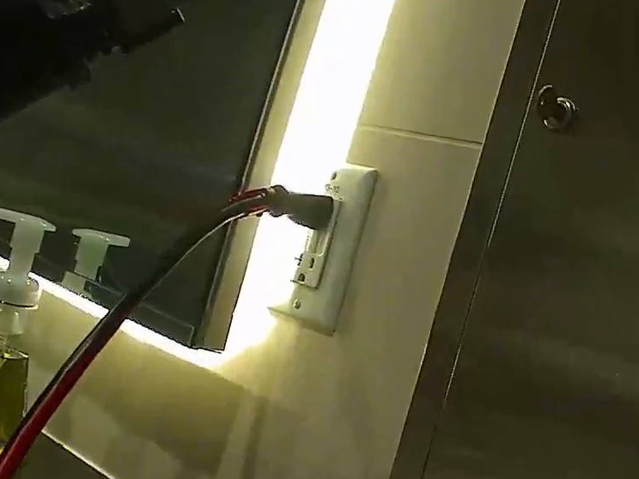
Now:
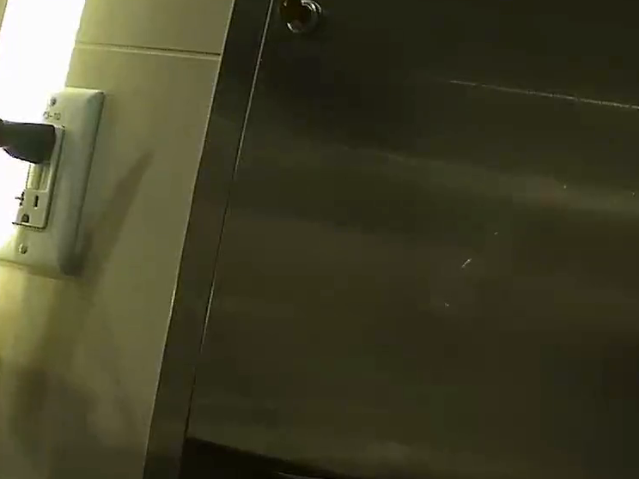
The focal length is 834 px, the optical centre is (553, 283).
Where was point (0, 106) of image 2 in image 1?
[287, 178]
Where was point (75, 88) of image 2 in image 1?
[353, 165]
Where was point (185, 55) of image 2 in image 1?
[455, 137]
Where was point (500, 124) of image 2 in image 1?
out of view
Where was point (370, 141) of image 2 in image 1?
[615, 229]
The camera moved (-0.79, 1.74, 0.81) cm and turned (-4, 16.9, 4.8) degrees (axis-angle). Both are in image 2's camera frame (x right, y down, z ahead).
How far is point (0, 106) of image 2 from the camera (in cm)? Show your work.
Match in image 1: (287, 178)
Lens distortion: too large to triangulate
Depth by eye: about 50.4 cm
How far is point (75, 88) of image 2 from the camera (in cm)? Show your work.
Match in image 1: (353, 165)
Lens distortion: too large to triangulate
Depth by eye: about 51.6 cm
